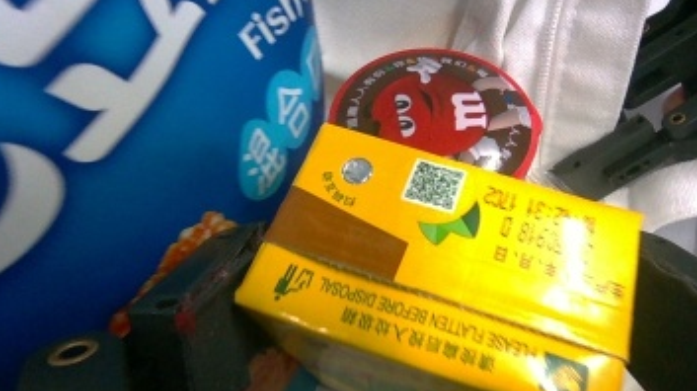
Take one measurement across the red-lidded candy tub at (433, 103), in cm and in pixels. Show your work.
True span ≈ 6.1 cm
Opposite edges: (352, 75), (542, 130)
Apparent span = √((542 − 352)² + (130 − 75)²) = 198 px
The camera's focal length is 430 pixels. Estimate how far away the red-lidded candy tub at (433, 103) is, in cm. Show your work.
Depth = focal length × true span / apparent span = 430 × 6.1 / 198 = 13.2 cm
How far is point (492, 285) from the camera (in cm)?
6.3
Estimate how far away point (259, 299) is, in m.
0.06
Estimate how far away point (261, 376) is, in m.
0.11
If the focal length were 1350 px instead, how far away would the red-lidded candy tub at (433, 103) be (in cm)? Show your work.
Depth = focal length × true span / apparent span = 1350 × 6.1 / 198 = 41.6 cm
